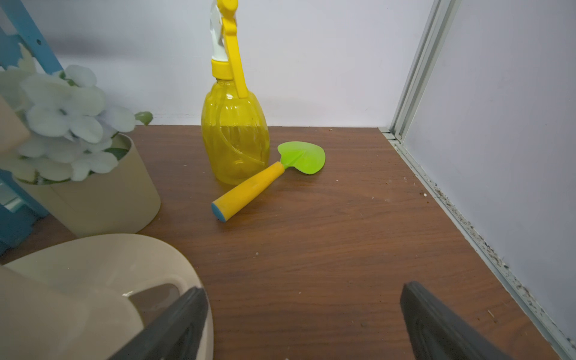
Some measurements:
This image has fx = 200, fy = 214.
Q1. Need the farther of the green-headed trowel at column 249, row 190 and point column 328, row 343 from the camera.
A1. the green-headed trowel at column 249, row 190

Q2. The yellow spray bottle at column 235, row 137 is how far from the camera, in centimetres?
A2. roughly 23.7 centimeters

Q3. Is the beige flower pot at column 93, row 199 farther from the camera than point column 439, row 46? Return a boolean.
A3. false

